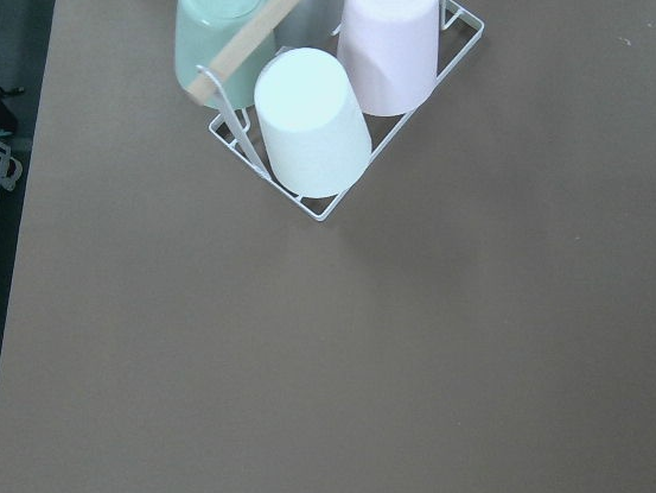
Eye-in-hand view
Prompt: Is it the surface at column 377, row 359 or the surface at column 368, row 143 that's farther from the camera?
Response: The surface at column 377, row 359

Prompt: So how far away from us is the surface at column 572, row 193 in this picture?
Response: 46.0cm

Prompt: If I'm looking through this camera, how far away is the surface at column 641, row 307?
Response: 43.7cm

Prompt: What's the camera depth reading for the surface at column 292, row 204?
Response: 47.9cm

